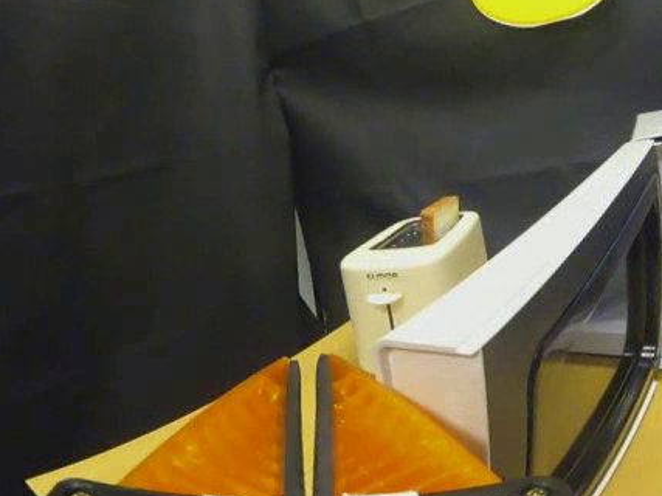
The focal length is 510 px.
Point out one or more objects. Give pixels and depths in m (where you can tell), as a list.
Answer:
- pale toaster [410,276]: 0.533 m
- microwave door [529,330]

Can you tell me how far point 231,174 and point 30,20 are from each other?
20.59 inches

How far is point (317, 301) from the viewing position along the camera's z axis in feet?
4.125

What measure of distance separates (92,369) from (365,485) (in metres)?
0.843

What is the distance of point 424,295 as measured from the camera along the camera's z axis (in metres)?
0.532

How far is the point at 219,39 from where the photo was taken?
3.139 feet

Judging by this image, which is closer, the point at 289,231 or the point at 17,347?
the point at 17,347

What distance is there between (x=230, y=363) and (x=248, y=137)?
0.542 m

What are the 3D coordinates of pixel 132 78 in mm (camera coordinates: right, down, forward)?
(-365, -346, 829)

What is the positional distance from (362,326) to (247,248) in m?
0.511

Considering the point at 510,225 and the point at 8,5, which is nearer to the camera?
the point at 8,5

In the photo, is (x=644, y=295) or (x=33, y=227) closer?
(x=644, y=295)

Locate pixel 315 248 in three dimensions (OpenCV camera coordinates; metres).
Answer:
(-0.036, 0.003, 1.187)

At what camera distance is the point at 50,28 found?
2.301ft

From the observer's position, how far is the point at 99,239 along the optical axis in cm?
80.8

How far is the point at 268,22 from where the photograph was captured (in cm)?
104.0

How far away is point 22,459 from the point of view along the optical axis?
2.262ft

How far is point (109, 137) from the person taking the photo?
0.809 m
